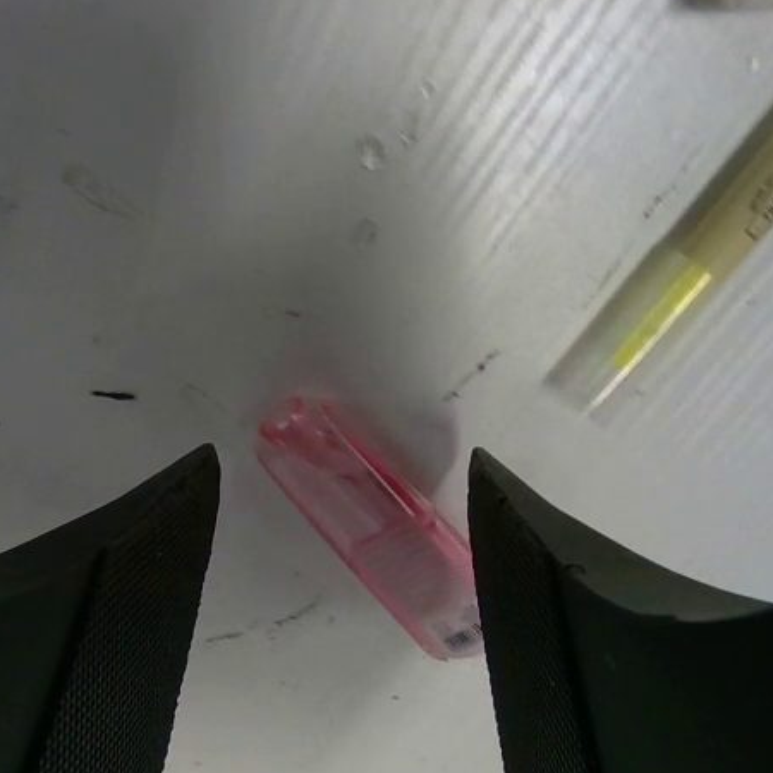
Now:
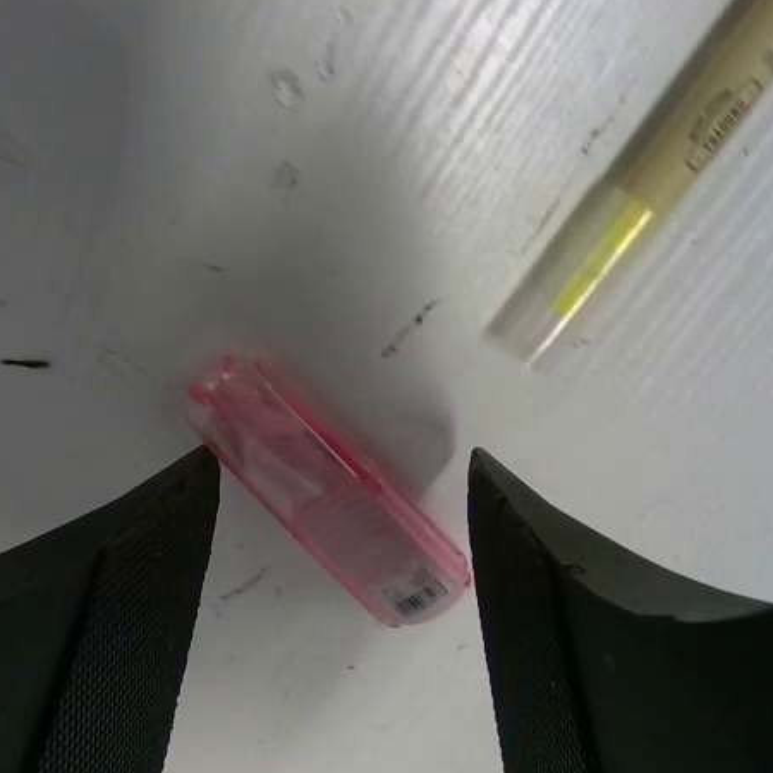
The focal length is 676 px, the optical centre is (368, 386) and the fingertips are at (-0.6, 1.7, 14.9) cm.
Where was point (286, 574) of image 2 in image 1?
[340, 604]
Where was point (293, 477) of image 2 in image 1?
[353, 513]
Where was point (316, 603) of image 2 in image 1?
[367, 634]
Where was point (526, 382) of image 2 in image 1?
[582, 430]
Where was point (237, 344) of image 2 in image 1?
[309, 387]
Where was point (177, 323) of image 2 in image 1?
[254, 365]
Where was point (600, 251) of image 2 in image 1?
[658, 311]
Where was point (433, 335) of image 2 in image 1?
[494, 383]
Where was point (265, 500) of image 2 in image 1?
[324, 533]
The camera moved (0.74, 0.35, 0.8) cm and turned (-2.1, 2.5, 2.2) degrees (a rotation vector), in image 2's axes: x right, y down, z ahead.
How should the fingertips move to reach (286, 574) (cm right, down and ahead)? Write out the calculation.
Match in image 1: (340, 604)
Lens distortion: small
Without the rotation = (340, 604) rotated by (2.1, -2.5, -2.2) degrees = (319, 579)
Parallax in x = 319 - 286 = 33 px
Pixels from centre = 319 - 368 = -49 px
Depth = (focal length × move right - pixels from centre × move ahead) / parallax = (676 × 0.74 - (-49) × 0.8) / 33 = (500.24 - (-39.2)) / 33 = 539.44 / 33 = 16.3 cm
Right of the camera = (x - centre x) × depth / focal length = (286 - 368) × 16.3 / 676 = -2.0 cm
Down from the camera = (y - centre y) × depth / focal length = (574 - 386) × 16.3 / 676 = 4.5 cm
From the fingertips = (right, down, depth) - fingertips = (-2.0, 4.5, 16.3) - (-0.6, 1.7, 14.9) = (-1.4, 2.8, 1.4) cm
Is that point where the fingertips would close? no
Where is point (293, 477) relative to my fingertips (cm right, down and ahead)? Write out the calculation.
Match in image 1: (353, 513)
Lens distortion: small
Without the rotation = (353, 513) rotated by (2.1, -2.5, -2.2) degrees = (328, 489)
Parallax in x = 328 - 293 = 35 px
Pixels from centre = 328 - 368 = -40 px
Depth = (focal length × move right - pixels from centre × move ahead) / parallax = (676 × 0.74 - (-40) × 0.8) / 35 = (500.24 - (-32)) / 35 = 532.24 / 35 = 15.2 cm
Right of the camera = (x - centre x) × depth / focal length = (293 - 368) × 15.2 / 676 = -1.7 cm
Down from the camera = (y - centre y) × depth / focal length = (477 - 386) × 15.2 / 676 = 2.0 cm
From the fingertips = (right, down, depth) - fingertips = (-1.7, 2.0, 15.2) - (-0.6, 1.7, 14.9) = (-1.1, 0.3, 0.3) cm
Is that point where the fingertips would close? yes
